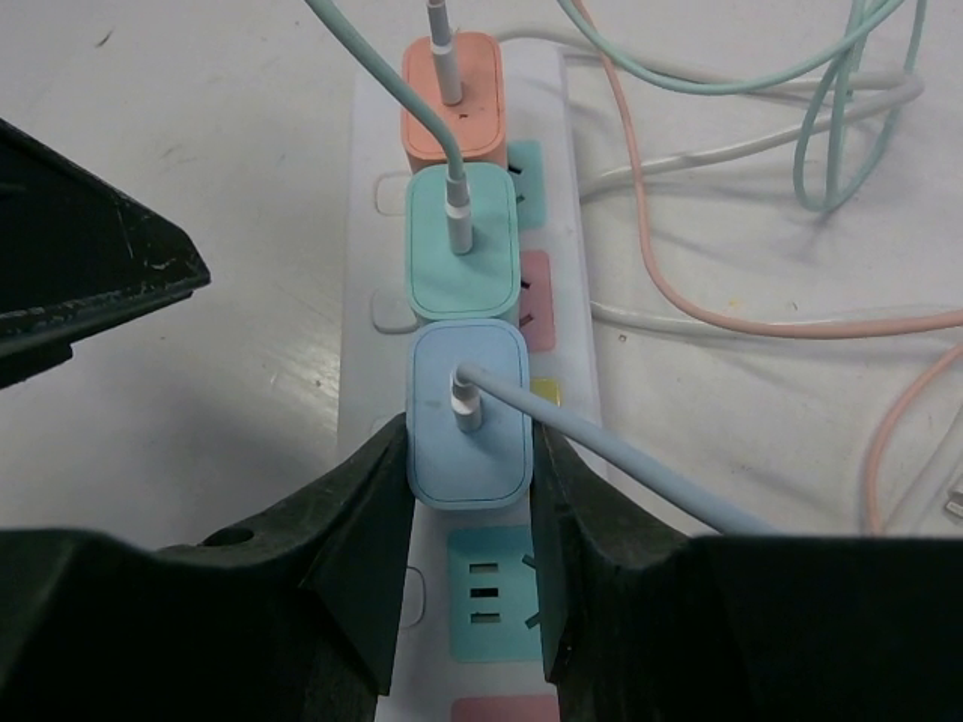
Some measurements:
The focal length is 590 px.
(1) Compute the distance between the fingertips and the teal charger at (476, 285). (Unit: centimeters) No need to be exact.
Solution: 4
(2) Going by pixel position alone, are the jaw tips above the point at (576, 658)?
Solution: yes
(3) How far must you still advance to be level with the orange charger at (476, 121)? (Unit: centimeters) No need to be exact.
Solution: 6
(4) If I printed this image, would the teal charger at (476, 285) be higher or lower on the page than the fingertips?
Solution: higher
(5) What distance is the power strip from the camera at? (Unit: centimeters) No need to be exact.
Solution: 15
